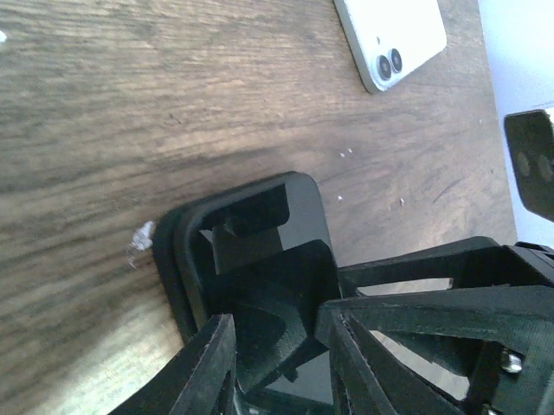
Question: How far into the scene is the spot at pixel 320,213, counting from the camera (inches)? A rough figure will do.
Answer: around 6 inches

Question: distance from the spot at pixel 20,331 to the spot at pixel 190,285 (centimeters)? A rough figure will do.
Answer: around 4 centimeters

